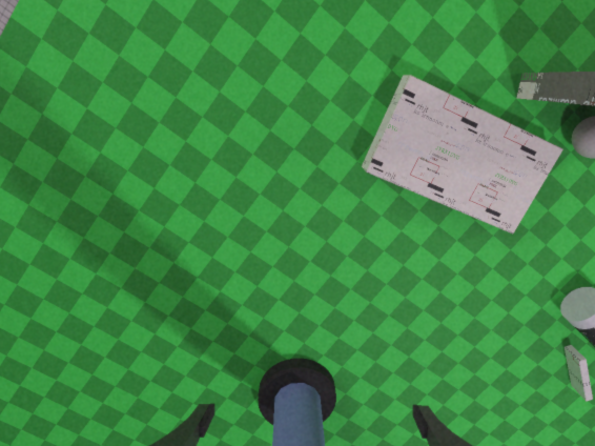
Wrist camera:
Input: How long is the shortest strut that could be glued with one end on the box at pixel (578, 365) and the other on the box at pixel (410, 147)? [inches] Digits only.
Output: 7.4
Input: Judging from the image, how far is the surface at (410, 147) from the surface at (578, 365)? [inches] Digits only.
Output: 13.1
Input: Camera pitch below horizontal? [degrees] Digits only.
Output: 72
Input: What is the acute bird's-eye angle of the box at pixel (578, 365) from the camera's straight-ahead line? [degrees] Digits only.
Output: 18
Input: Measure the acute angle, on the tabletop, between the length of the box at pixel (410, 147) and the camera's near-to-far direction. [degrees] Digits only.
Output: 64
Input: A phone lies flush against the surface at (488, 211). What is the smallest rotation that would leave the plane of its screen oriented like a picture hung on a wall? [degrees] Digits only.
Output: 90
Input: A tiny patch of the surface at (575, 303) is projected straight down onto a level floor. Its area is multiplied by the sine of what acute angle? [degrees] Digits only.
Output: 0
